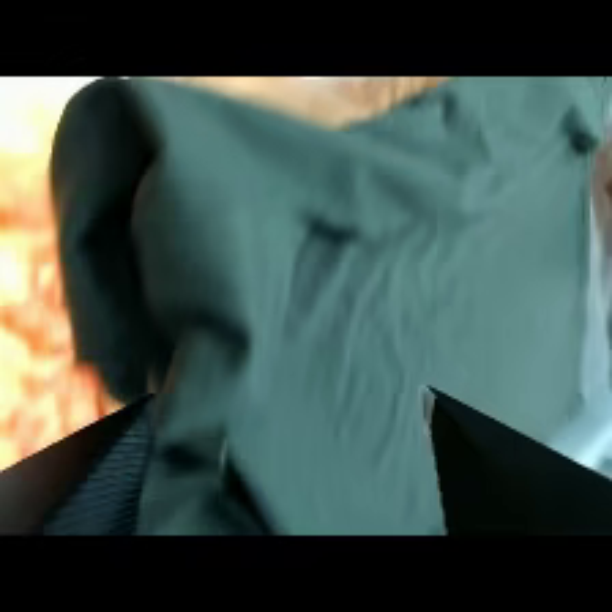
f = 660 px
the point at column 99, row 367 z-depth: 255 millimetres.
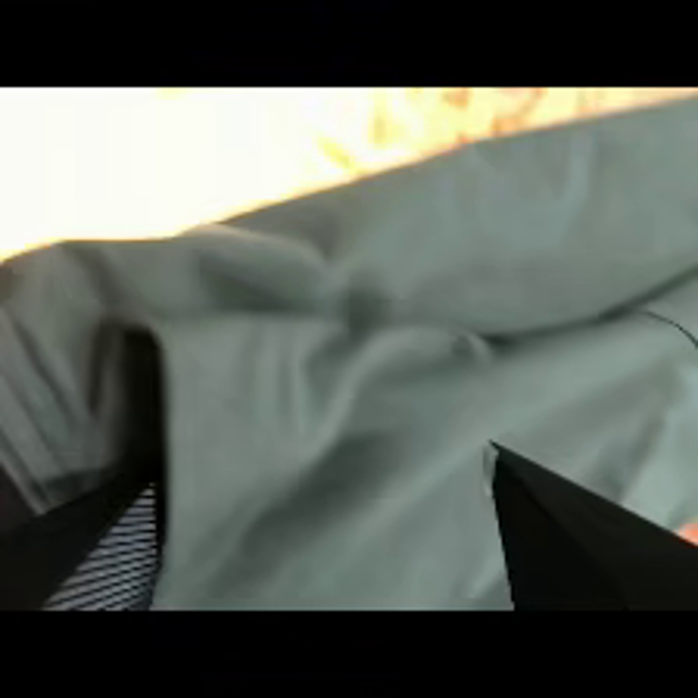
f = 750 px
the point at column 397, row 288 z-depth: 203 millimetres.
